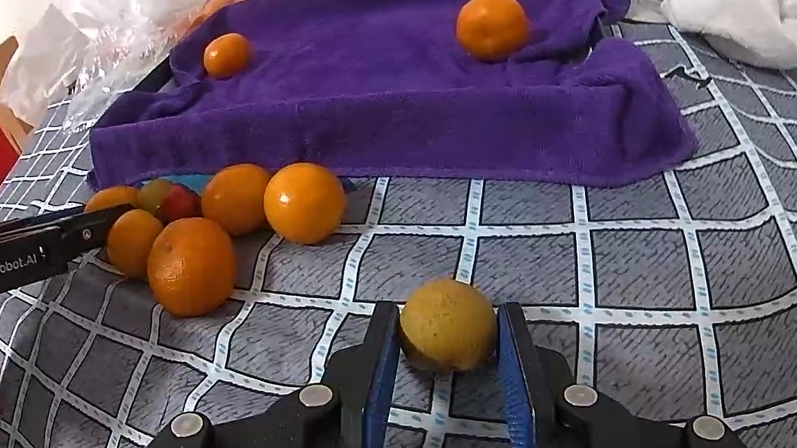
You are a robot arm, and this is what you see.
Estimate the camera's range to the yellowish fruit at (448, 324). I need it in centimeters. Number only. 10.4
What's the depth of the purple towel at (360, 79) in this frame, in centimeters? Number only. 25.3
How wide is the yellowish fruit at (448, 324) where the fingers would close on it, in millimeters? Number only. 25
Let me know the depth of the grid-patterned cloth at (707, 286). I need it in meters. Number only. 0.128
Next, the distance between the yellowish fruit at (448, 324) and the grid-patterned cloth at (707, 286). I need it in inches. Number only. 3.7
